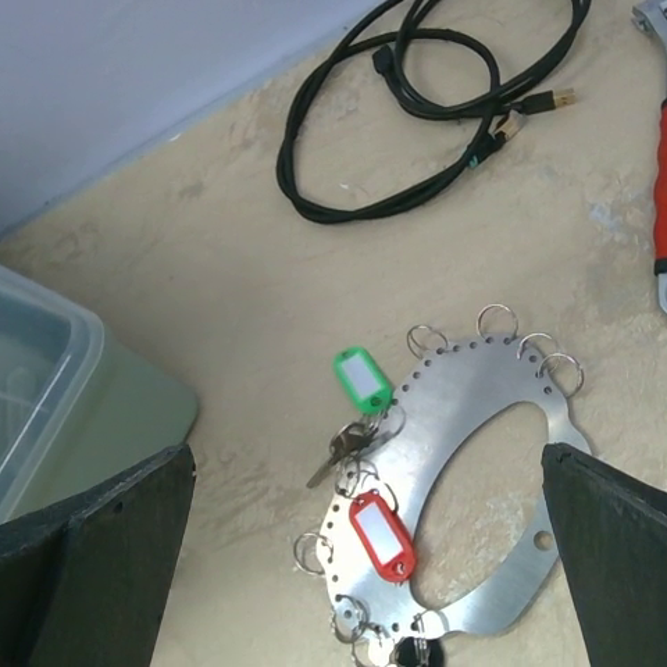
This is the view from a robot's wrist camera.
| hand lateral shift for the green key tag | Left by 0.3 inches. |
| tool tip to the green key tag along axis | 5.8 inches. |
